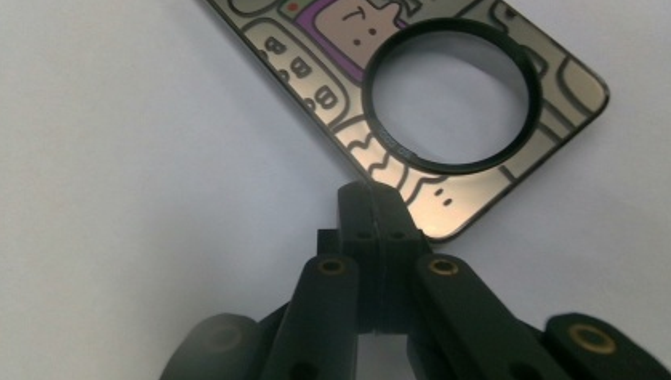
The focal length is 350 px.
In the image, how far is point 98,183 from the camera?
0.128 m

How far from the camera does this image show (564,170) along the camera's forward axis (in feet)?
0.365

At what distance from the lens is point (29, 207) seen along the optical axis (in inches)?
5.06

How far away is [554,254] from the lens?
0.343 feet

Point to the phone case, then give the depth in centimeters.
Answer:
(316, 72), 10.8 centimeters

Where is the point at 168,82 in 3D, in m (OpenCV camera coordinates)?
(-0.067, -0.043, 0.138)

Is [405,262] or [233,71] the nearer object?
[405,262]

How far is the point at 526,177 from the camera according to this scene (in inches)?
4.30

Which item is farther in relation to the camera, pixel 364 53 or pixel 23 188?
pixel 23 188

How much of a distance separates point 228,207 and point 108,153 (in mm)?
55

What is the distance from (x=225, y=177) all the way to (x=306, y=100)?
4.1cm

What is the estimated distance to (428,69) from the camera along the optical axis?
0.419ft

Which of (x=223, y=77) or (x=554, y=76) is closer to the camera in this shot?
(x=554, y=76)

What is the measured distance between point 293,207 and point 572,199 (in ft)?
0.291

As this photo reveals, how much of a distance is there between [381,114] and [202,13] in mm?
92

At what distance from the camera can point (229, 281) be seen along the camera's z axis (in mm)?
113

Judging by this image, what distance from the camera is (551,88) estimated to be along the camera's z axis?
0.112 m

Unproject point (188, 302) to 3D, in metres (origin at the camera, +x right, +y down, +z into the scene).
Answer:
(-0.048, 0.036, 0.112)
